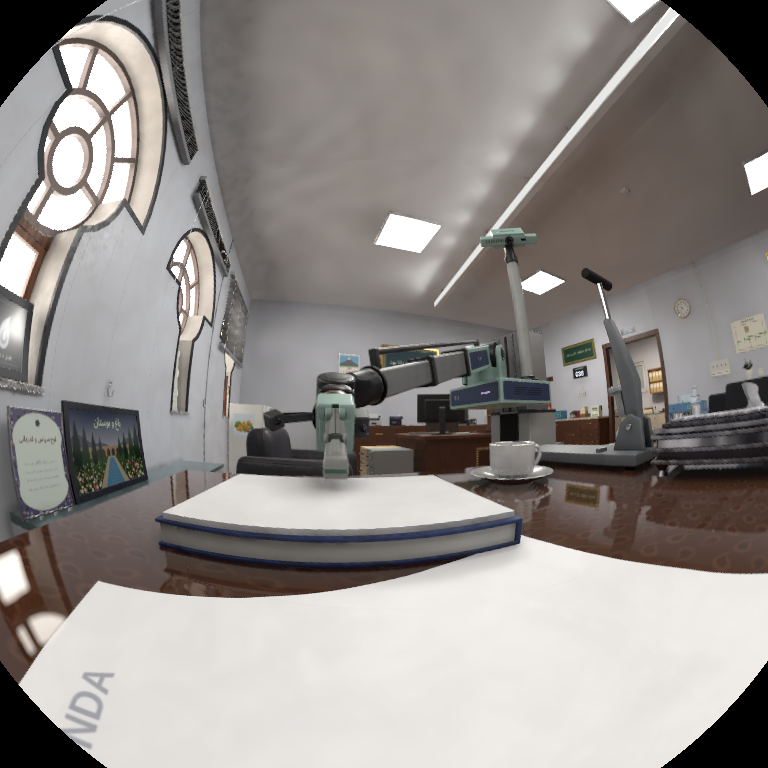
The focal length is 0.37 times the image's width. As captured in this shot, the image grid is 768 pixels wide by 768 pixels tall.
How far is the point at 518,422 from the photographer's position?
1.119 meters

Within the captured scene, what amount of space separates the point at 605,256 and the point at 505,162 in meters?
2.250

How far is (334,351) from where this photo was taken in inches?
191.60

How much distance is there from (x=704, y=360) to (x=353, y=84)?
16.910 ft

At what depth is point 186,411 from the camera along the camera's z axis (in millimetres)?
2035

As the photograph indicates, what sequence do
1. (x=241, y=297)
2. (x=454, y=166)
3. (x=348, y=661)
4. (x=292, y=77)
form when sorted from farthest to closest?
(x=241, y=297) > (x=454, y=166) > (x=292, y=77) > (x=348, y=661)

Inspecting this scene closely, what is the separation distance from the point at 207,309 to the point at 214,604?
3.206 metres

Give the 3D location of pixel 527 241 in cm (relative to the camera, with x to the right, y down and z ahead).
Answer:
(63.2, -62.8, 104.0)

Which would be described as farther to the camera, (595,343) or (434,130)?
(595,343)

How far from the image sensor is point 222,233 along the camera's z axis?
2.270 meters

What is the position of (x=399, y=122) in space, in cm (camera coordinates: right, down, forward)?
(11.5, -194.8, 149.3)

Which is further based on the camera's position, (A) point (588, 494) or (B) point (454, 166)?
(B) point (454, 166)

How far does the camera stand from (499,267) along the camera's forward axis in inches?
140.40

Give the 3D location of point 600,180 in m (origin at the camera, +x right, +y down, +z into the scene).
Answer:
(2.045, -1.922, 1.643)

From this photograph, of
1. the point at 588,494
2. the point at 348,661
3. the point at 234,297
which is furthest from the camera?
the point at 234,297

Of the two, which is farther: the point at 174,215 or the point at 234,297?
the point at 234,297

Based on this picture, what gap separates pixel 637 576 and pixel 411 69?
232.1cm

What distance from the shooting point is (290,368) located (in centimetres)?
460.3

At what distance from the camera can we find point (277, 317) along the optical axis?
182.86 inches

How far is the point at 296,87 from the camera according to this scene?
1.109 m

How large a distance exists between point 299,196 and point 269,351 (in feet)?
9.221

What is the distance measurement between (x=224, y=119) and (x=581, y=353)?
620.1 cm

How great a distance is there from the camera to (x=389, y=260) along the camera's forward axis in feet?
11.679
